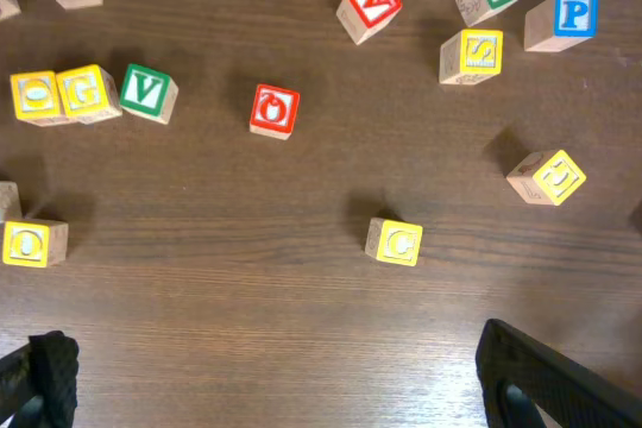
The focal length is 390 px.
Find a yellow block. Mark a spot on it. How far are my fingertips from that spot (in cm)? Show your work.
Where the fingertips would meet: at (261, 351), depth ≈ 9.5 cm
Yellow block: at (480, 42), depth ≈ 28.5 cm
Forward = object depth - fingertip depth = 28.5 - 9.5 = 19.0 cm
Right of the fingertips ≈ 16.2 cm
Down from the fingertips ≈ -16.2 cm
Distance = √(forward² + right² + down²) = √(19.0² + 16.2² + (-16.2)²) = 29.8 cm
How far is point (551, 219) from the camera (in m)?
0.32
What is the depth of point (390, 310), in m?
0.32
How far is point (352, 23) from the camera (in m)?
0.29
